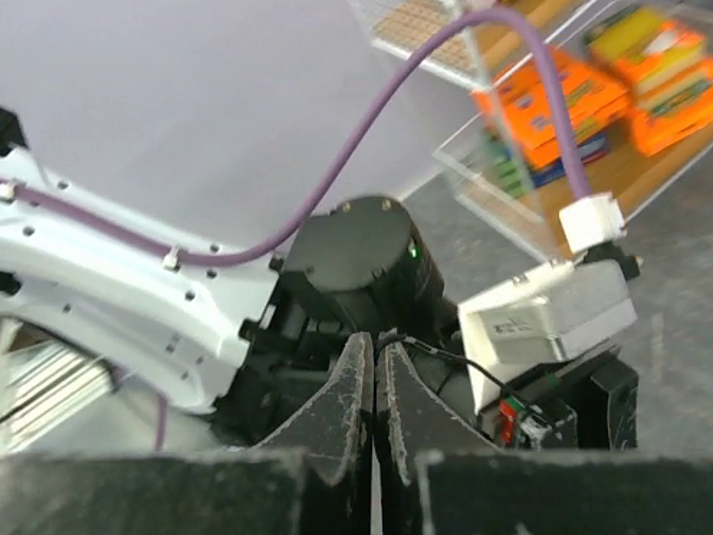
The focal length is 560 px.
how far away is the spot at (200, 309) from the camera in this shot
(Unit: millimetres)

325

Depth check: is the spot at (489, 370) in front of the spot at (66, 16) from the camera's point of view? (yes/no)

yes

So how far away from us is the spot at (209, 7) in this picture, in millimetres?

624

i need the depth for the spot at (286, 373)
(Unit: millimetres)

326

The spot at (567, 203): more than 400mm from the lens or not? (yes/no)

yes

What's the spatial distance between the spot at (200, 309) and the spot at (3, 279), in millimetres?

135

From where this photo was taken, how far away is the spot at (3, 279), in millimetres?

357

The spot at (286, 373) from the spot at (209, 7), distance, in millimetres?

471

